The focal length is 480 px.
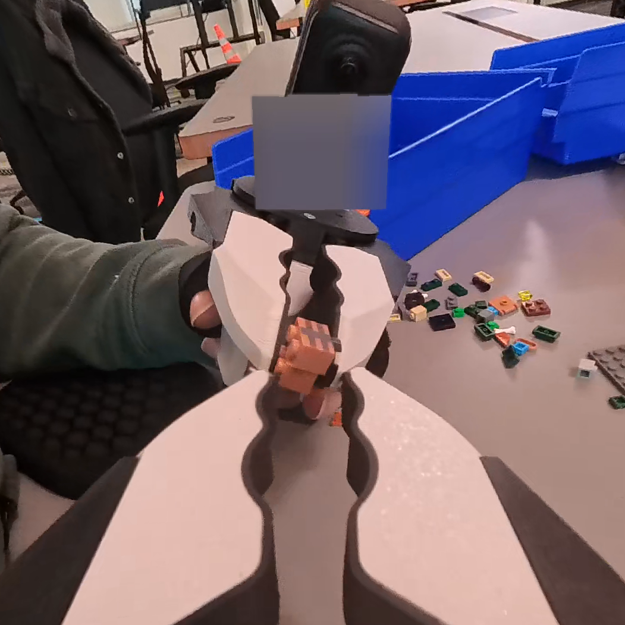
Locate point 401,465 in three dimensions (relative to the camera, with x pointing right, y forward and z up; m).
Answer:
(0.017, 0.088, -0.030)

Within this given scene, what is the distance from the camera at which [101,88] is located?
4.629 ft

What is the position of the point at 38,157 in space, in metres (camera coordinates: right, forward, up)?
(-0.641, 1.210, 0.342)

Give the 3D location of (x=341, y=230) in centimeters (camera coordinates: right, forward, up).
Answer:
(1.3, 22.9, 3.4)

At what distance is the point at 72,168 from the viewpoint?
1222mm

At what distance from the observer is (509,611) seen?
0.195 feet

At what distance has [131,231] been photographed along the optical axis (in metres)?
1.300

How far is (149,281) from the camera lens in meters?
0.305

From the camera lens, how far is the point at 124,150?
1.278 metres

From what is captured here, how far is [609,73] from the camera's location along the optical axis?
51.7cm

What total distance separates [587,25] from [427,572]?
121.7cm

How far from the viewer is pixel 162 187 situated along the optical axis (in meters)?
1.385

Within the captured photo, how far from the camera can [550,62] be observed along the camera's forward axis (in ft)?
2.282
